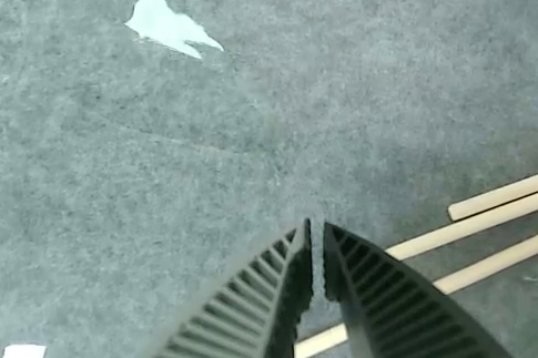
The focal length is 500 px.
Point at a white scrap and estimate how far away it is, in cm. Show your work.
Position in the image: (171, 22)
Edges: (139, 0), (196, 58)
Size in the image = √((196 - 139)² + (58 - 0)²) = 81 px
Real size ≈ 2.4 cm
Depth = focal length × real size / size in the image = 500 × 2.4 / 81 = 14.8 cm
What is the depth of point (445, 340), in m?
0.084
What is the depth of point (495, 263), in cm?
16.1
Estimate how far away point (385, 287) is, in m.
0.100
